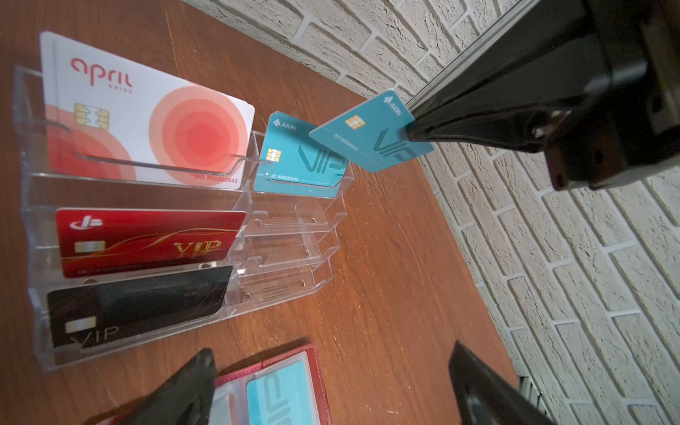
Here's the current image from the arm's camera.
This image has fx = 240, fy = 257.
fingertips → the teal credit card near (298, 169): 14.2 centimetres
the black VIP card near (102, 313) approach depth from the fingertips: 3.5 centimetres
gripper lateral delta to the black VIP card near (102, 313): left by 12.4 centimetres
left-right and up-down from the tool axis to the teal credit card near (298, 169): left by 2.7 centimetres, then up by 3.5 centimetres
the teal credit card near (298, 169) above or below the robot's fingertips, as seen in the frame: above
